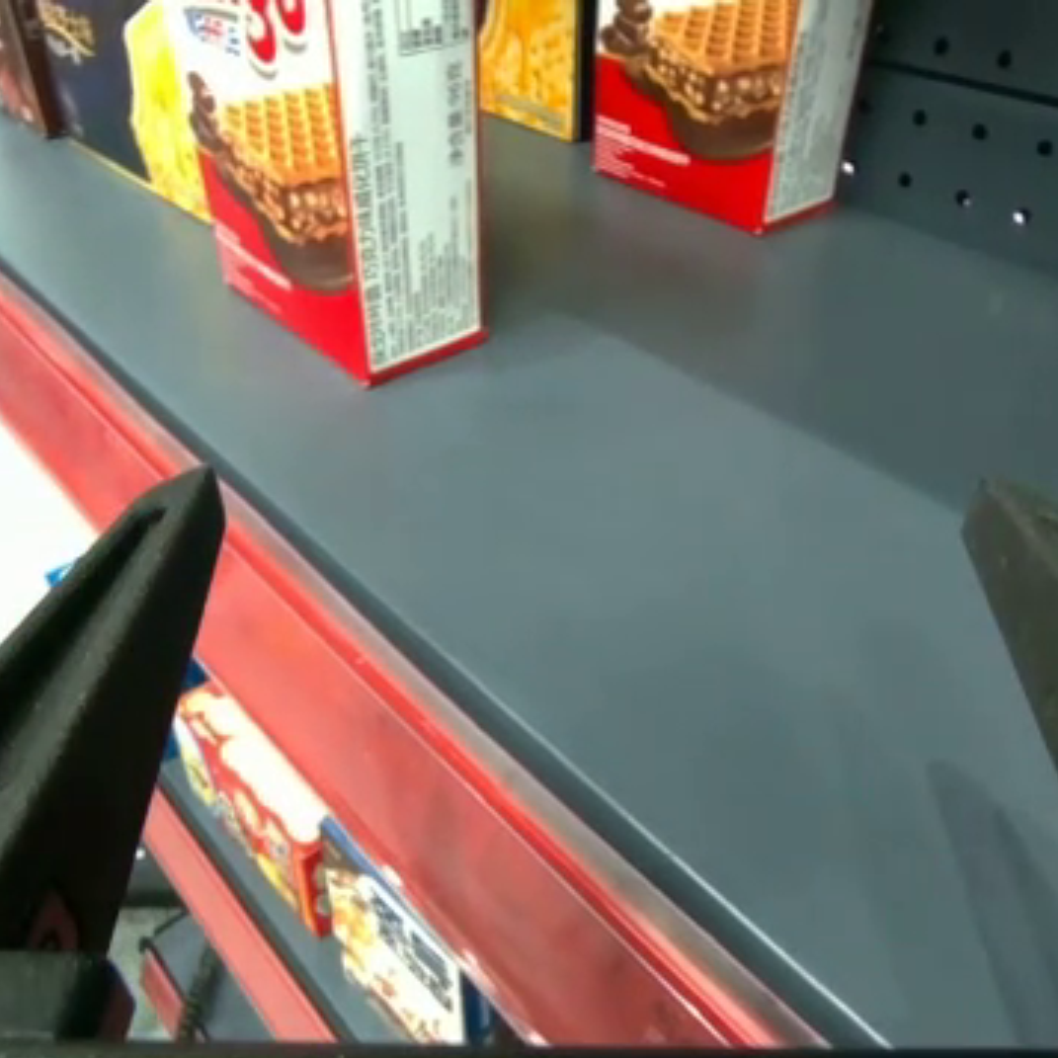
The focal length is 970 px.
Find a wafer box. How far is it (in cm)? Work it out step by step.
Location: (724, 72)
Edge pixels: (597, 117), (849, 117)
Span in the image = 849 - 597 = 252 px
Actual span ≈ 10.5 cm
Distance from the camera = focal length × actual span / span in the image = 970 × 10.5 / 252 = 40.4 cm
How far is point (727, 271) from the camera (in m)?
0.368
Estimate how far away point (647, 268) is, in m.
0.368
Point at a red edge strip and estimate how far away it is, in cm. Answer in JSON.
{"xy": [600, 979], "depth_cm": 17.0}
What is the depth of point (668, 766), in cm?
19.3
